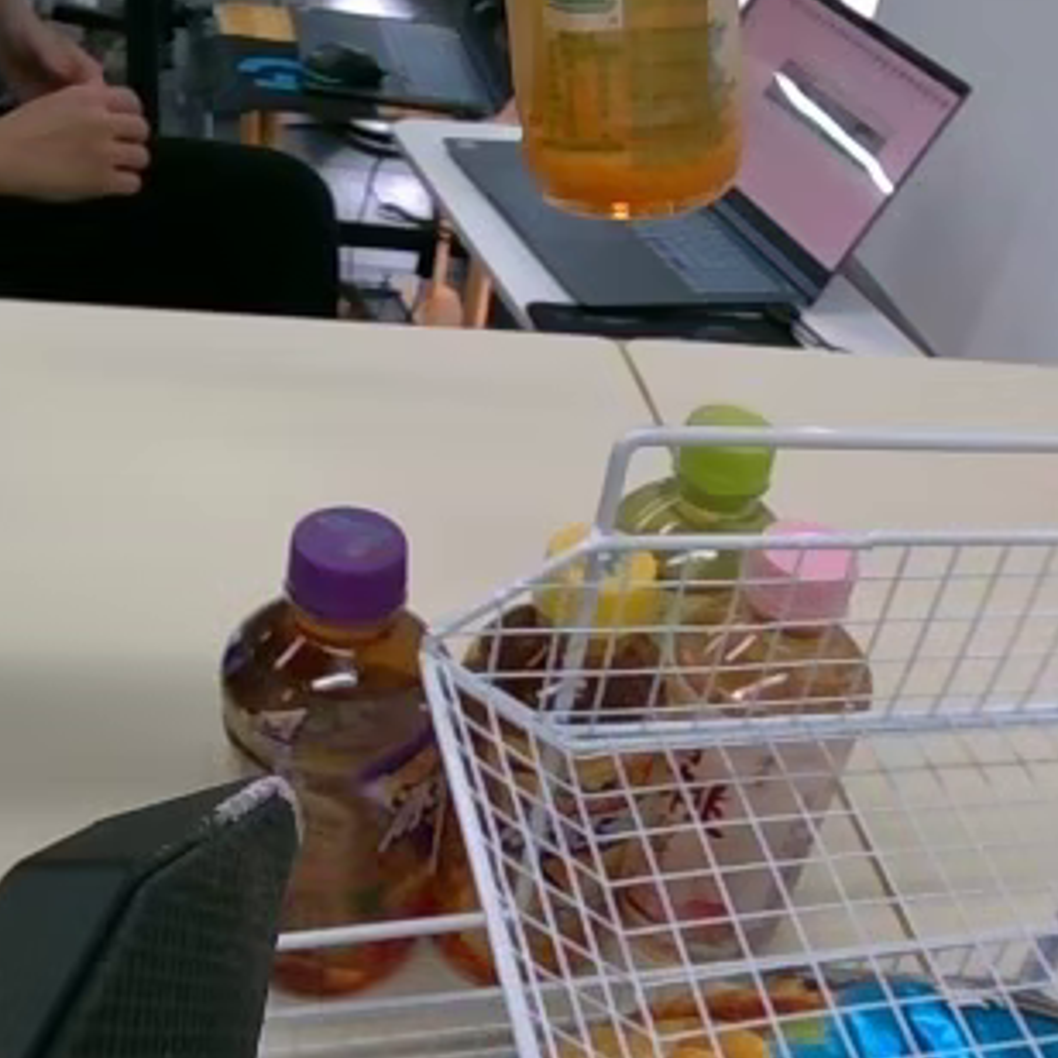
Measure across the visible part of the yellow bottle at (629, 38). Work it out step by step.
True span ≈ 4.9 cm
Opposite edges: (514, 42), (737, 36)
Apparent span = √((737 - 514)² + (42 - 36)²) = 223 px
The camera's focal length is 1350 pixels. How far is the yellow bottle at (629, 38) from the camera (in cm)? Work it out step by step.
Depth = focal length · true span / apparent span = 1350 · 4.9 / 223 = 29.7 cm
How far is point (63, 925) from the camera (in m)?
0.070
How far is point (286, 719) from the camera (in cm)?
32.9
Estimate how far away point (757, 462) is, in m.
0.388
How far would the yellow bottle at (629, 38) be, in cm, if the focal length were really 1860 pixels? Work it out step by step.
Depth = focal length · true span / apparent span = 1860 · 4.9 / 223 = 40.9 cm
